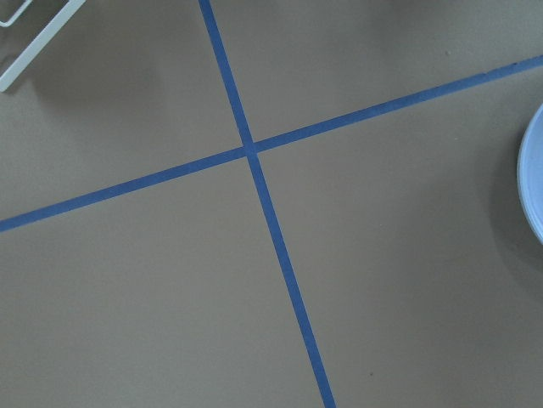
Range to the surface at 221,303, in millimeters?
roughly 374 millimeters
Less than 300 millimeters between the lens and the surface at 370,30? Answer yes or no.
no
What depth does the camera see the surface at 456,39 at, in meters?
roughly 0.383 meters
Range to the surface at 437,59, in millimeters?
roughly 383 millimeters
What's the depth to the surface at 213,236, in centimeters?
roughly 37.6 centimeters
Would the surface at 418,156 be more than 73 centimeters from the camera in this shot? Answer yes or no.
no
